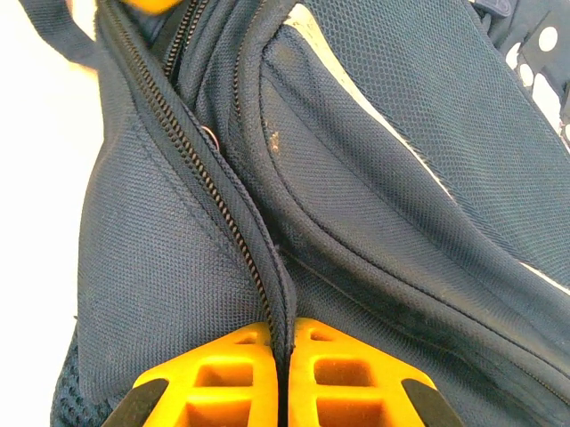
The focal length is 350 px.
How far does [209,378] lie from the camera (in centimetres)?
7.1

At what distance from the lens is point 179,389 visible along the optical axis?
6.0 cm

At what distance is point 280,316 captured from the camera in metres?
0.08

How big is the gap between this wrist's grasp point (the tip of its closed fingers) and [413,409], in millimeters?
43

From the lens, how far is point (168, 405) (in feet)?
0.18

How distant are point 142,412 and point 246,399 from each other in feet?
0.05

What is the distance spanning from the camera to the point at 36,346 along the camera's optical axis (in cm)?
15.9

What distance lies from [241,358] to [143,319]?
3.4cm

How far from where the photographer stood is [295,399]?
5.8 centimetres

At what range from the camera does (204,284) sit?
0.09 meters

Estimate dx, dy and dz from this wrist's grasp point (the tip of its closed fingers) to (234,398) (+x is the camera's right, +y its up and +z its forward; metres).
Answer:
(-0.010, 0.004, -0.035)

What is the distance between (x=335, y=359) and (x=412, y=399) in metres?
0.02

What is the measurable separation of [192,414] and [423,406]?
39 millimetres

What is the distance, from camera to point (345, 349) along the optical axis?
0.244 feet

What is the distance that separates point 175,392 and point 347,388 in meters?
0.03

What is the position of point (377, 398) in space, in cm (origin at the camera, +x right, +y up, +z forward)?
(1.5, -3.2, 5.8)

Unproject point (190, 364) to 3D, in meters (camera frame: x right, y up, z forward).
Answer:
(-0.019, -0.030, 0.068)

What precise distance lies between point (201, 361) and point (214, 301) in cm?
2.0

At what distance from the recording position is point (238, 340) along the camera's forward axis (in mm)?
79

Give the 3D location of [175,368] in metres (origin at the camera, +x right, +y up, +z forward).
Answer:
(-0.021, -0.030, 0.067)
